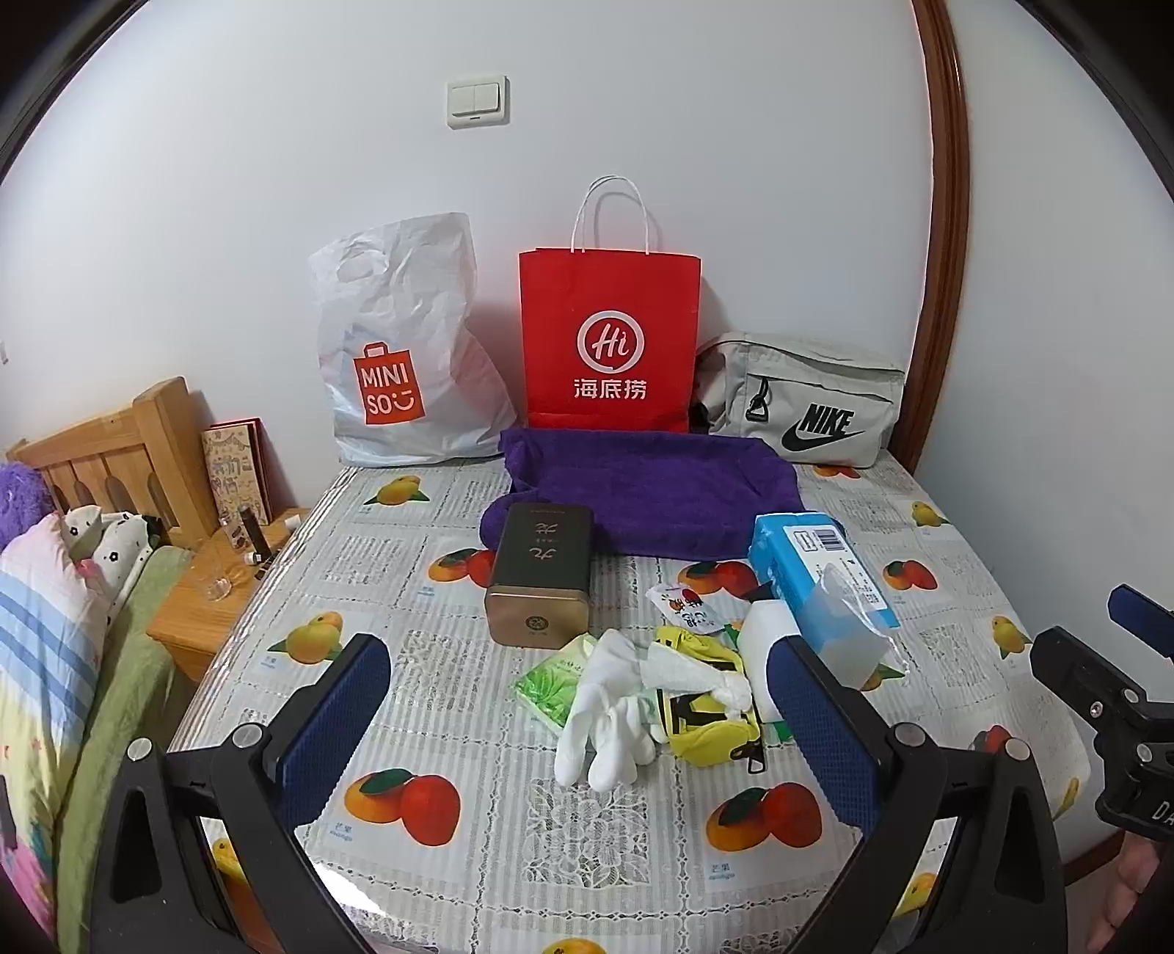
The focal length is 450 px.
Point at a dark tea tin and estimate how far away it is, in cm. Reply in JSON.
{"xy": [541, 573], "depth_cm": 34.6}
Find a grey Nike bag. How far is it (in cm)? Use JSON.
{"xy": [808, 404], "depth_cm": 57.1}
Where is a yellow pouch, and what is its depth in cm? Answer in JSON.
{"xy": [709, 709], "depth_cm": 28.6}
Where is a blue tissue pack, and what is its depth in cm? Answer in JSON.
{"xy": [808, 577], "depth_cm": 34.6}
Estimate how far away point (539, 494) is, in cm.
53.8
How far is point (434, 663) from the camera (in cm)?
34.2
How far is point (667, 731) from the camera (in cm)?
27.1
